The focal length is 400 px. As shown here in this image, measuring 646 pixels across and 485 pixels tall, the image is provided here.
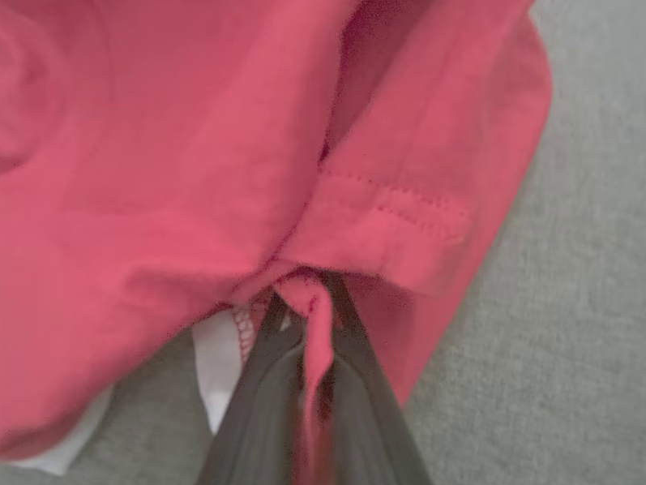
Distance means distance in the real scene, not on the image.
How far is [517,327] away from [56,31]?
6.48 inches

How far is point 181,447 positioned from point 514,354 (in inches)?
3.69

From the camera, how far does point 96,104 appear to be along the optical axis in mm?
116

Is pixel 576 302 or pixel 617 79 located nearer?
pixel 576 302

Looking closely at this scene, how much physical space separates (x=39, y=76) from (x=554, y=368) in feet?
0.574

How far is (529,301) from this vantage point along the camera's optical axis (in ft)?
0.388

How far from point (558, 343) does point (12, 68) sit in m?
0.185

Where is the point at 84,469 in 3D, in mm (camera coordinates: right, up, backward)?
(-62, -60, -99)

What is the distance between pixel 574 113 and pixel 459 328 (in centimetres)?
10.1

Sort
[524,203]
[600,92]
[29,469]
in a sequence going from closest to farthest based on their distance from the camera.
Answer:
[29,469], [524,203], [600,92]

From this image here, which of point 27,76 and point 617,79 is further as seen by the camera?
point 617,79

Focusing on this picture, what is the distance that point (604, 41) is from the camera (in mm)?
175

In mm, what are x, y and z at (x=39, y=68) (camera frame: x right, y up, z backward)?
(-88, 54, -117)

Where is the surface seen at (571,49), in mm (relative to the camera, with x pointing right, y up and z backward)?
(107, 84, -171)

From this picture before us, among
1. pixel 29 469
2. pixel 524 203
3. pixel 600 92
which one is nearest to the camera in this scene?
pixel 29 469

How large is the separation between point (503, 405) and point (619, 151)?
0.105 meters

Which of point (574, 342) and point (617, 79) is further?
point (617, 79)

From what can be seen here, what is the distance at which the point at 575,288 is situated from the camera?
120 millimetres

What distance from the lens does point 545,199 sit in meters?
0.134

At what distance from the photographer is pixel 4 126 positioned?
0.119 metres

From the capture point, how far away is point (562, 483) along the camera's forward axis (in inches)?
3.89

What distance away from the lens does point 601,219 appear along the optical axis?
131 mm

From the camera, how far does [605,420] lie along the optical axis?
0.105m
